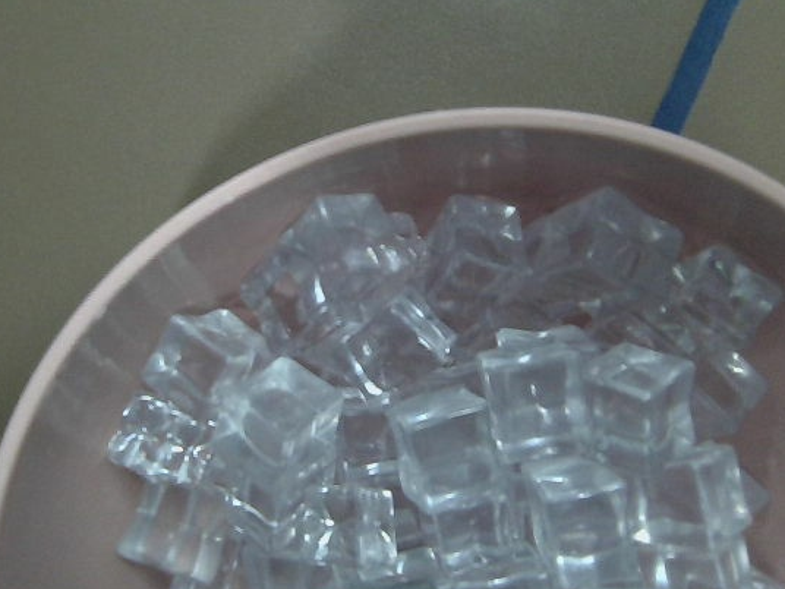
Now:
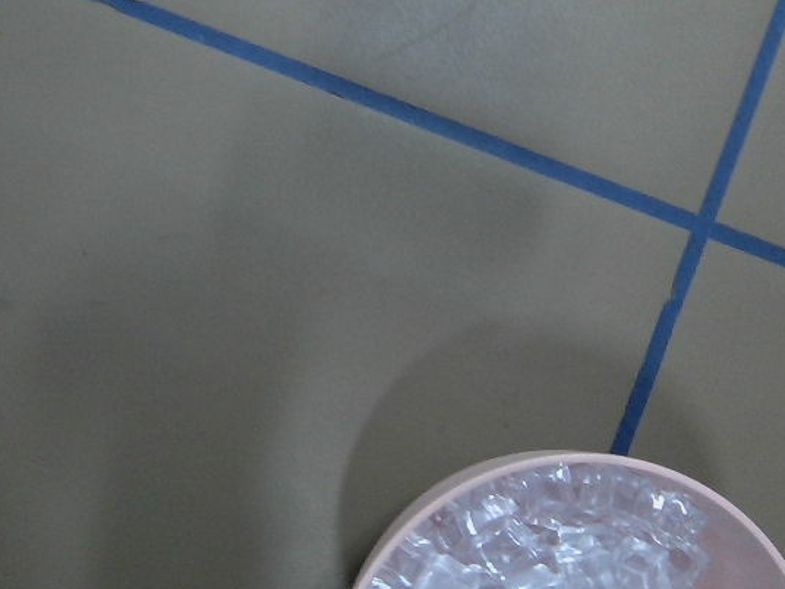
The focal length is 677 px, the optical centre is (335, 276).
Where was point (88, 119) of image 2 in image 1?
out of view
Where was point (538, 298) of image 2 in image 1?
out of view
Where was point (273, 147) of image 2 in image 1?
out of view
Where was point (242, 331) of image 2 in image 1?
out of view
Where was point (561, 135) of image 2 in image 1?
out of view
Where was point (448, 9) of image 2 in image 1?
out of view
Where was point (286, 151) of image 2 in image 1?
out of view
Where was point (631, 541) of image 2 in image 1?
[623, 343]
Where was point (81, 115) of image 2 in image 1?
out of view
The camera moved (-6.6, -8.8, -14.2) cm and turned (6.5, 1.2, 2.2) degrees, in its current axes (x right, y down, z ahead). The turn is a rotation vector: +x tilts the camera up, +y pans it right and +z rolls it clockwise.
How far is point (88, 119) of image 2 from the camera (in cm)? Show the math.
In image 1: out of view, so can't triangulate
Depth ≈ 36.0 cm
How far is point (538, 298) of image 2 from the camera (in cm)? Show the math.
In image 1: out of view, so can't triangulate
Depth ≈ 36.5 cm
